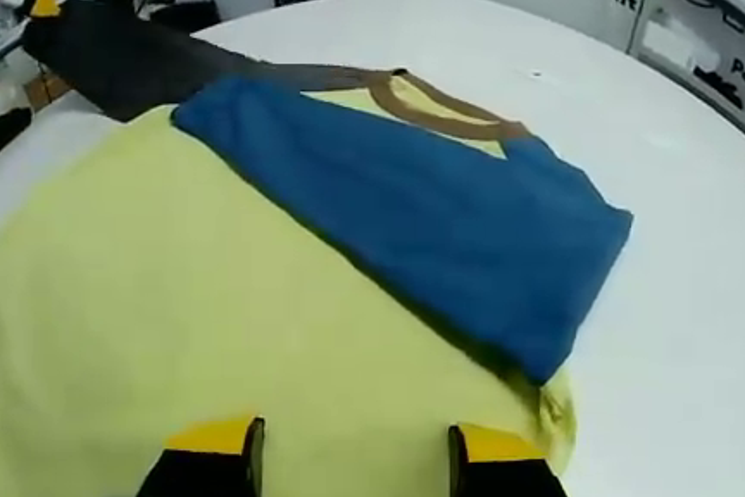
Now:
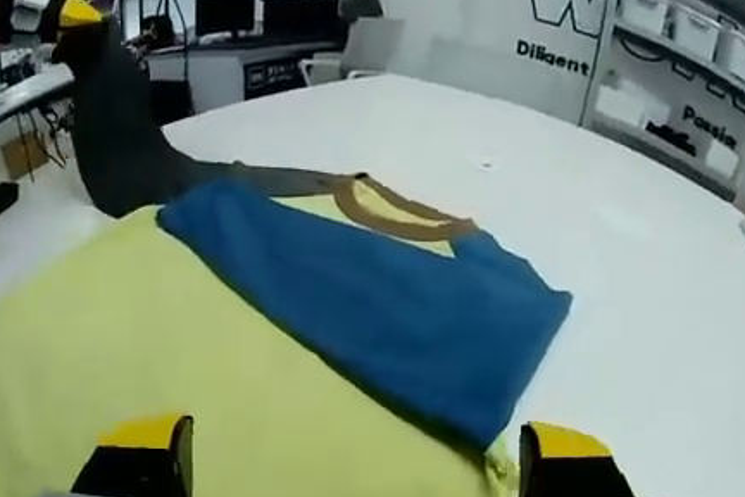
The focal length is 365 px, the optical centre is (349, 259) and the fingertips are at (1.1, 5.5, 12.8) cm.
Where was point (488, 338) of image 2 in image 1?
[544, 253]
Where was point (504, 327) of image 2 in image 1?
[561, 242]
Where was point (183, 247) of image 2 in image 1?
[200, 145]
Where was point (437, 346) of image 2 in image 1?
[487, 255]
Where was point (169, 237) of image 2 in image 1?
[185, 135]
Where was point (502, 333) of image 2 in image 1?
[560, 249]
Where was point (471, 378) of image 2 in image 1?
[526, 299]
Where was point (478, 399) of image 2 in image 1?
[534, 324]
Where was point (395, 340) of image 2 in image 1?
[440, 246]
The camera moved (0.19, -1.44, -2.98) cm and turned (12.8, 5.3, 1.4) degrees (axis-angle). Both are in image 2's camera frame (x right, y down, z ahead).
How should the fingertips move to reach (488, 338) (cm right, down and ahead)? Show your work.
Match in image 1: (544, 253)
Lens distortion: too large to triangulate
Estimated depth ≈ 20.2 cm
Right of the camera ≈ 8.2 cm
Down from the camera ≈ 4.6 cm
Offset = (right, down, depth) − fingertips = (8.2, 4.6, 20.2) − (1.1, 5.5, 12.8) = (7.1, -0.9, 7.4) cm
Between the fingers? no
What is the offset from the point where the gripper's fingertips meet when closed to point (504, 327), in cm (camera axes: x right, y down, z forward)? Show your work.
Match in image 1: (561, 242)
Lens distortion: too large to triangulate
Estimated depth ≈ 21.0 cm
Right of the camera ≈ 9.6 cm
Down from the camera ≈ 4.2 cm
Offset = (right, down, depth) − fingertips = (9.6, 4.2, 21.0) − (1.1, 5.5, 12.8) = (8.5, -1.3, 8.2) cm
Between the fingers? no
